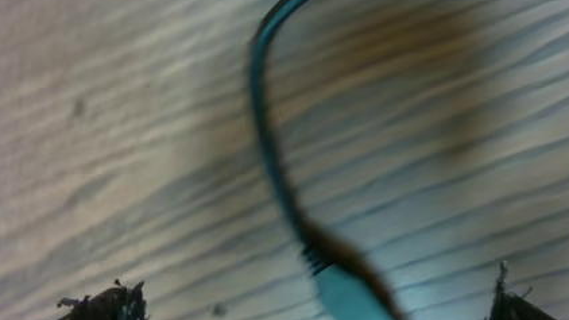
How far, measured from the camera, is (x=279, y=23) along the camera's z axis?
4.76 inches

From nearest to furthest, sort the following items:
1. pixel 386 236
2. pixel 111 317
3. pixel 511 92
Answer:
pixel 111 317
pixel 511 92
pixel 386 236

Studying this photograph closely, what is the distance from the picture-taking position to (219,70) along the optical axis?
0.424 feet

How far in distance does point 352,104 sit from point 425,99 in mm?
20

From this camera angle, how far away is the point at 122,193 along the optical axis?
15.0 centimetres

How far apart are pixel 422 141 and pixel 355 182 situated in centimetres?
2.4

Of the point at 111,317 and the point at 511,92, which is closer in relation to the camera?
the point at 111,317

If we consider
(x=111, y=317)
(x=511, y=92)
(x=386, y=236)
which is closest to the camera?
(x=111, y=317)

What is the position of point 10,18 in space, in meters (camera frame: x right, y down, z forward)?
(-0.083, -0.043, 0.138)

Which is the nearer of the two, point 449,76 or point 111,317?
point 111,317

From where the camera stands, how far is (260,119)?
131 mm

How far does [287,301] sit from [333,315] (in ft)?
0.057

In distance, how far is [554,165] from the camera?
0.385ft

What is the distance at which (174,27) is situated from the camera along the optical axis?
0.128m

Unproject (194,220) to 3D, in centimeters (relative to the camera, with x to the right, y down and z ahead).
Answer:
(-2.9, 2.0, 14.7)

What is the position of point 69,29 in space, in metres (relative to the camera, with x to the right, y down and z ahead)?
(-0.064, -0.039, 0.135)

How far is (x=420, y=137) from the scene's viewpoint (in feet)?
0.403

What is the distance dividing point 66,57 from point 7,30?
20 mm

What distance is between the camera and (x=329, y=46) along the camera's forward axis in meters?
0.120

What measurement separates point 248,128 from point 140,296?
7.7 centimetres

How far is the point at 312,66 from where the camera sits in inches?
4.84

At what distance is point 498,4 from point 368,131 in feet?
0.156
